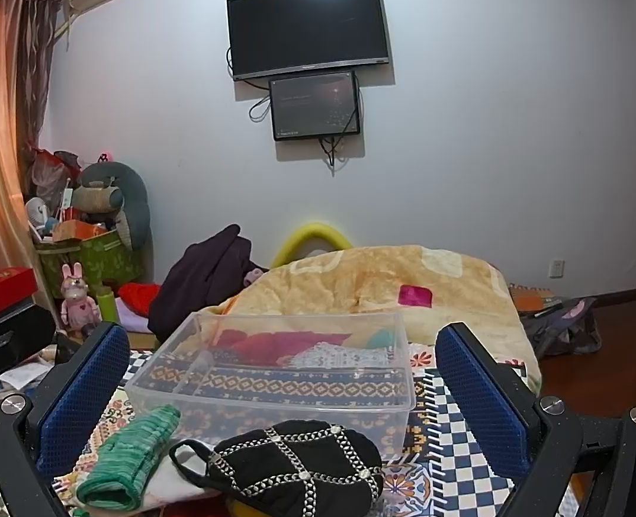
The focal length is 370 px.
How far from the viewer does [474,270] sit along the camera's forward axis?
921mm

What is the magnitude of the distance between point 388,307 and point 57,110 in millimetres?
2262

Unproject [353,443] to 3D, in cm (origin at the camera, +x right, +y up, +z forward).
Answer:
(2.9, -14.1, 25.4)

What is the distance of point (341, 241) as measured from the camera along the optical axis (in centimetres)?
172.8

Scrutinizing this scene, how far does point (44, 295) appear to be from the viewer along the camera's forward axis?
148.7 cm

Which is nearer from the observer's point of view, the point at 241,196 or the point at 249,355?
the point at 249,355

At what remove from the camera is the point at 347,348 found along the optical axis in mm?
427

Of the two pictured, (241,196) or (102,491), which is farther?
(241,196)

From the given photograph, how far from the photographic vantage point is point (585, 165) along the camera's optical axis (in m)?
1.462

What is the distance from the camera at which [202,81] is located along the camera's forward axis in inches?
63.29

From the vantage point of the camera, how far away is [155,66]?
5.273 feet

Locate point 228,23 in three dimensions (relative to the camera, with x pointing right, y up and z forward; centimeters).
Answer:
(-40.4, 110.3, 143.7)

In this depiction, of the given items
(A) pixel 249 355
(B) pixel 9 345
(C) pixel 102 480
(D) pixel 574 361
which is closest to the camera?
(B) pixel 9 345

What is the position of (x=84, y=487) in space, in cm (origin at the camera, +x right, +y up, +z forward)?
(-16.2, -17.4, 18.8)

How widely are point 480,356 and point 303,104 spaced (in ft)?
5.206

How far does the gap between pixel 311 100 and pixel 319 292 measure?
964mm

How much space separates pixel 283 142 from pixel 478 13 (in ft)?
3.815

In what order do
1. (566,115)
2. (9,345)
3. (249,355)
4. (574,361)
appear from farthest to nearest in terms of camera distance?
1. (566,115)
2. (574,361)
3. (249,355)
4. (9,345)

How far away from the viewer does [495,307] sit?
812 mm

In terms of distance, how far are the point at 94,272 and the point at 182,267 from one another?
732 millimetres

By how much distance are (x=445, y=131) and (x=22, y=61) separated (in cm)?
239.0

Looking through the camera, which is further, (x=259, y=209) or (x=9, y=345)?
(x=259, y=209)

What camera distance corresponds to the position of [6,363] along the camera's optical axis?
3.68 inches
